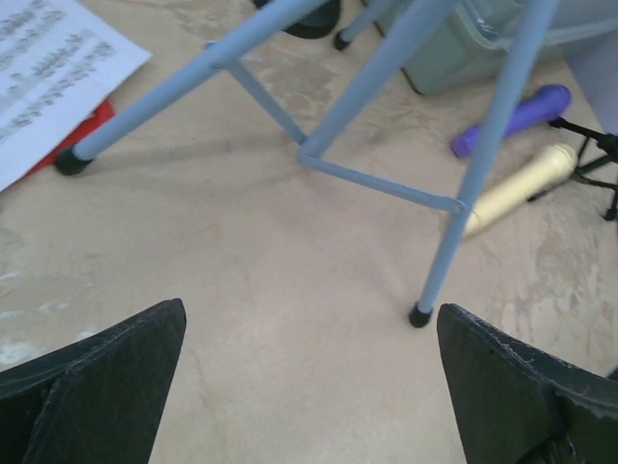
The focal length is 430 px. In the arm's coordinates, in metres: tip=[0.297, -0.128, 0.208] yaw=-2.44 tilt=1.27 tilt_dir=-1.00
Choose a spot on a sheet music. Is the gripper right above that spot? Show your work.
Sheet music: pixel (18, 63)
Spot straight below the gripper: (207, 368)
Gap right in the picture: about -0.167 m
Gap up in the picture: about 0.204 m
Picture right, in the arm's axes = (cos(yaw), sin(yaw)) = (cos(-2.44), sin(-2.44)) = (-0.764, -0.645)
Picture up, in the arm's axes = (-sin(yaw), cos(yaw)) = (0.645, -0.764)
Move = gap right * picture right + gap up * picture up = -0.167 * (-0.764, -0.645) + 0.204 * (0.645, -0.764) = (0.259, -0.048) m
New position = tip + move = (0.297, -0.128) + (0.259, -0.048) = (0.556, -0.176) m
Length of the move = sqrt(0.259^2 + (-0.048)^2) = 0.263 m
Lined up (within 0.02 m)? 0.263 >= 0.02, so no
